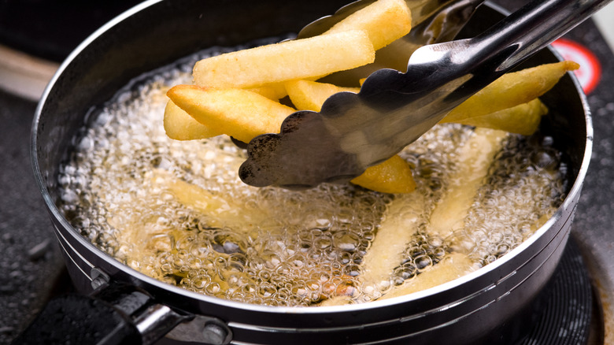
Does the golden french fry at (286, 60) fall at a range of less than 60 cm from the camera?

Yes

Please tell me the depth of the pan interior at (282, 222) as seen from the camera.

~36.3 cm

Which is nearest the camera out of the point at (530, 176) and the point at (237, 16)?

The point at (530, 176)

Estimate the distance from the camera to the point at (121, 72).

~42.7 cm

